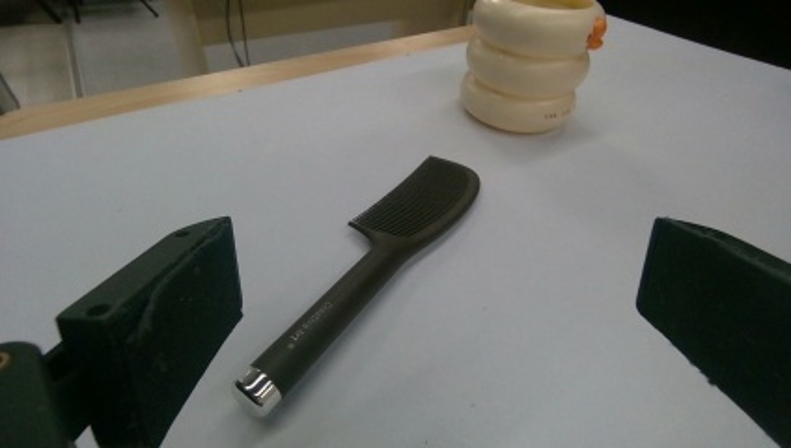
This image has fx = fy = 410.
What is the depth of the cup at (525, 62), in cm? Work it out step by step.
Actual size ≈ 9.5 cm
Edges: (467, 54), (586, 71)
Apparent size = √((586 − 467)² + (71 − 54)²) = 120 px
Depth = focal length × actual size ÷ apparent size = 410 × 9.5 ÷ 120 = 32.5 cm
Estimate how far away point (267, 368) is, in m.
0.163
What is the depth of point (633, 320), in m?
0.215
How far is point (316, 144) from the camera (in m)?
0.325
